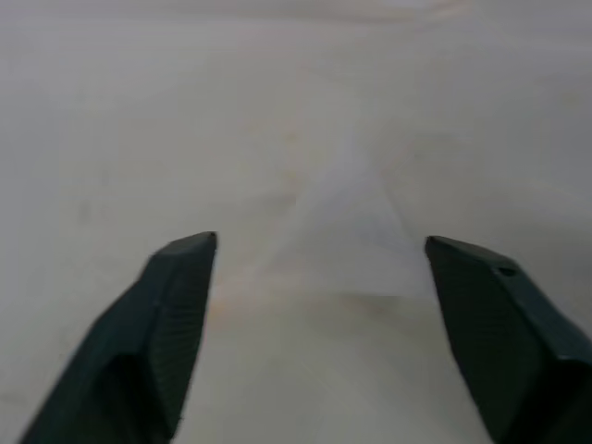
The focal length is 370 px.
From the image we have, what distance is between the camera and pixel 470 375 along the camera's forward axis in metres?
0.075

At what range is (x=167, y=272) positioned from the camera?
0.070 meters

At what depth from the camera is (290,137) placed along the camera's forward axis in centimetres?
18.2

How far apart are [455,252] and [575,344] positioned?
33 millimetres

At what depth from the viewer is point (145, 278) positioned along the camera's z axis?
0.225ft

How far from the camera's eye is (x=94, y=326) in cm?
6.1

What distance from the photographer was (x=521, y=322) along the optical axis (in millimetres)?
63

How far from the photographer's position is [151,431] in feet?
0.216

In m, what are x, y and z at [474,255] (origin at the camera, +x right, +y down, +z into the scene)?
(0.039, 0.008, 0.080)

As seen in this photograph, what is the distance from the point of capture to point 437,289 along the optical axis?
0.094 metres

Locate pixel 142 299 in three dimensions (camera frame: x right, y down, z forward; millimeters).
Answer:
(-27, 14, 64)

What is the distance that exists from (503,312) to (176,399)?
0.063 metres

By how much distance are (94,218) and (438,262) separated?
15.0 centimetres
